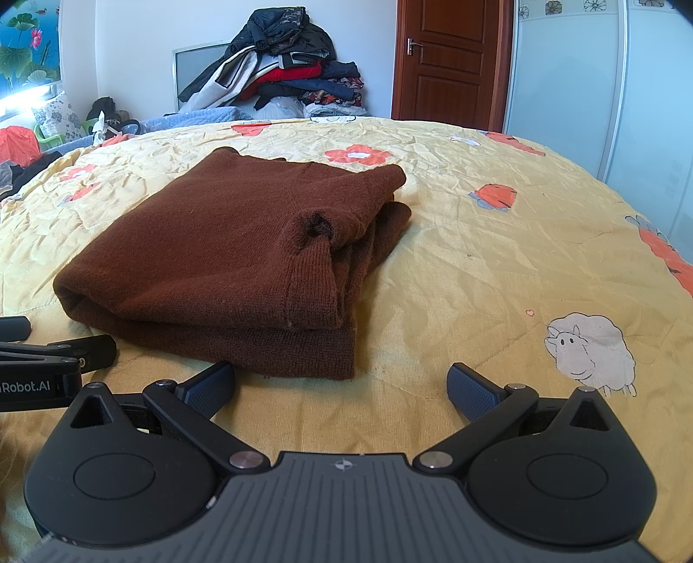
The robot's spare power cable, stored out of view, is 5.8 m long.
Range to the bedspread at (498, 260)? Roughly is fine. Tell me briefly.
The bedspread at (498, 260) lies at roughly 0.22 metres from the camera.
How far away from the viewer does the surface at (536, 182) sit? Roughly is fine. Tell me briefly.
The z-distance from the camera to the surface at (536, 182) is 0.38 metres.
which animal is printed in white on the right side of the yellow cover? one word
Sheep
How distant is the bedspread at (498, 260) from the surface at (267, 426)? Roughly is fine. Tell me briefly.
As the crow flies, the surface at (267, 426) to the bedspread at (498, 260) is 0.19 metres.
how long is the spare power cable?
The spare power cable is 5.8 m long.
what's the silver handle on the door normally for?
It's used to open and close the door.
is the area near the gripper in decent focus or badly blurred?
It's in decent focus, with fabric texture and gripper details clearly visible.
